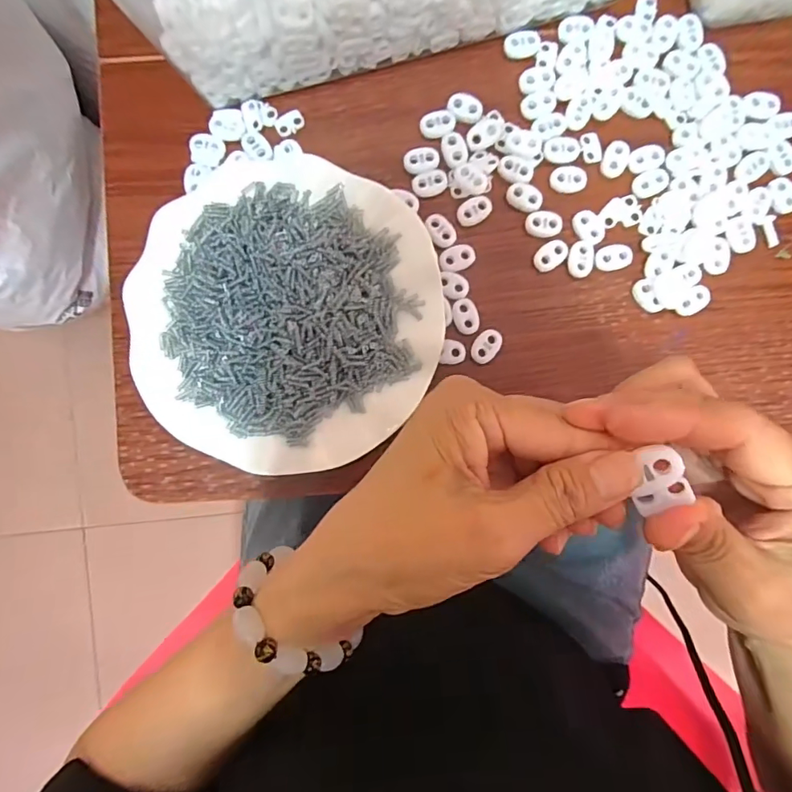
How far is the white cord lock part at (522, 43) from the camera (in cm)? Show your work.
Edge pixels: (503, 45), (541, 45)
True size: about 2.4 cm
Size in pixels = 541 - 503 = 38 px
Focal length: about 500 px
Distance = focal length * true size / size in pixels = 500 * 2.4 / 38 = 31.6 cm
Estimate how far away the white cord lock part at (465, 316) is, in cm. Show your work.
Edge pixels: (465, 297), (465, 335)
True size: about 2.4 cm
Size in pixels = 335 - 297 = 38 px
Distance = focal length * true size / size in pixels = 500 * 2.4 / 38 = 31.6 cm
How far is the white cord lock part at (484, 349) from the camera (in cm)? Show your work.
Edge pixels: (498, 331), (474, 362)
True size: about 2.5 cm
Size in pixels = sqrt((498 - 474)^2 + (362 - 331)^2) = 39 px
Distance = focal length * true size / size in pixels = 500 * 2.5 / 39 = 32.1 cm
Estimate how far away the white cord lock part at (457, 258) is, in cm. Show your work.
Edge pixels: (439, 258), (475, 258)
True size: about 2.3 cm
Size in pixels = 475 - 439 = 36 px
Distance = focal length * true size / size in pixels = 500 * 2.3 / 36 = 31.9 cm
